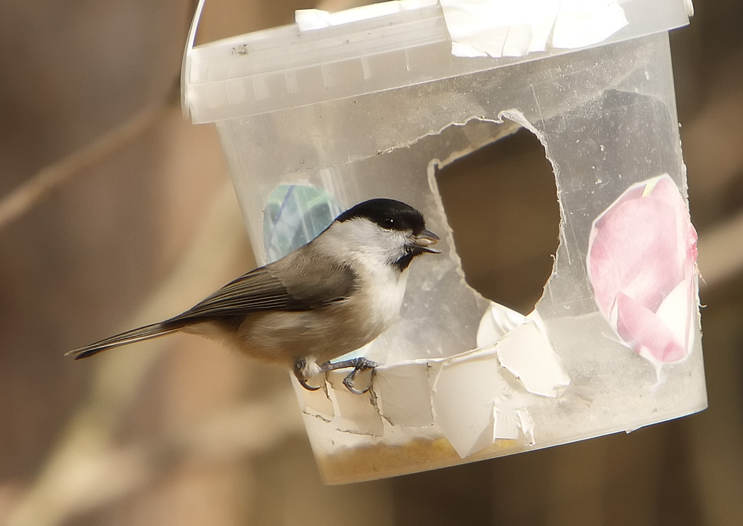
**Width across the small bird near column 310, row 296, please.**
4.7cm

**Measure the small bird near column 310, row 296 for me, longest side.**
11.7cm

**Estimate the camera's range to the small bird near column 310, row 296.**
36.7cm

